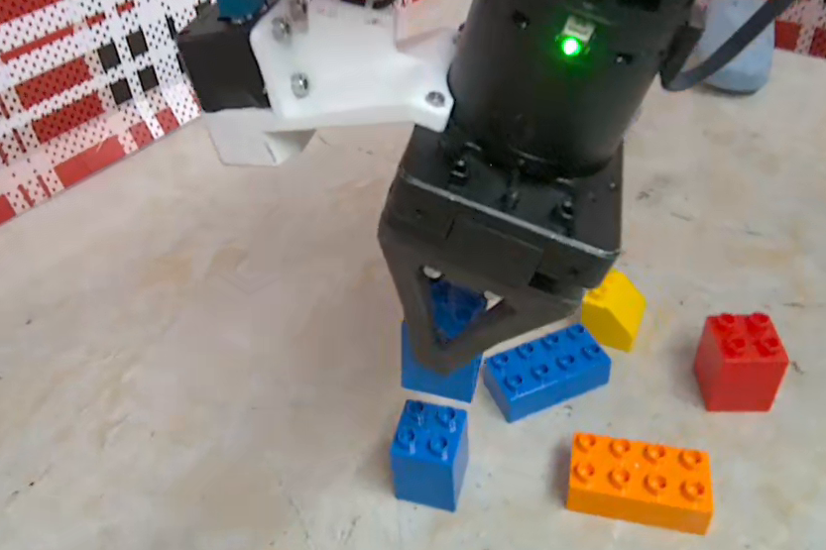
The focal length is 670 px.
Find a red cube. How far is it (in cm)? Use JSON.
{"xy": [743, 352], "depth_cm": 33.6}
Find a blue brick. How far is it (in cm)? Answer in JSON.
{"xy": [550, 368], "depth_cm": 36.2}
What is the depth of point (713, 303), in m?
0.415
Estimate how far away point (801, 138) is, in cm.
53.2
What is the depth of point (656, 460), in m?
0.319
